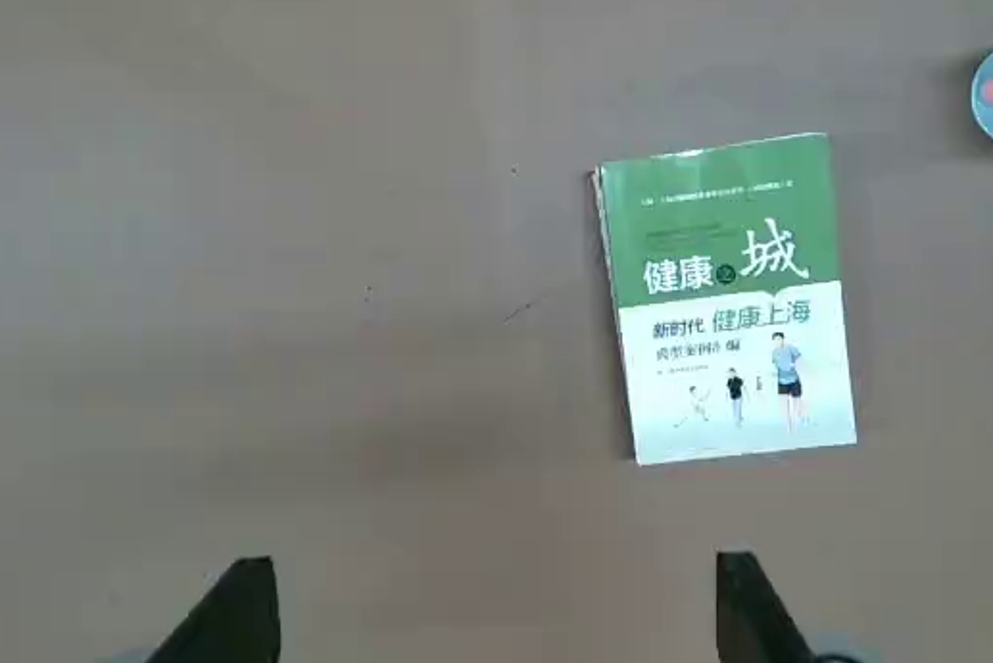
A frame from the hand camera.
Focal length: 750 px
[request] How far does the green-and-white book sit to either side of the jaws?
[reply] right by 15.0 centimeters
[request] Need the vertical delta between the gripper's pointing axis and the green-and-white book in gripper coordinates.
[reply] up by 0.6 centimeters
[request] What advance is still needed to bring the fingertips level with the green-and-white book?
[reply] 42.4 centimeters
